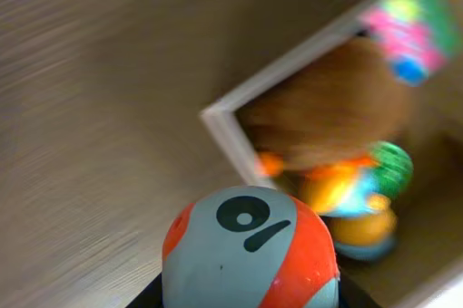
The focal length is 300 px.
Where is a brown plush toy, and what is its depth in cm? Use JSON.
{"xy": [336, 109], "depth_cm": 20.4}
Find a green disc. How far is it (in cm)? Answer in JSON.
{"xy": [394, 171], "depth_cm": 25.9}
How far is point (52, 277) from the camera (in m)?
0.26
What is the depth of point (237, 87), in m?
0.26
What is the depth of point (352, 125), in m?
0.21
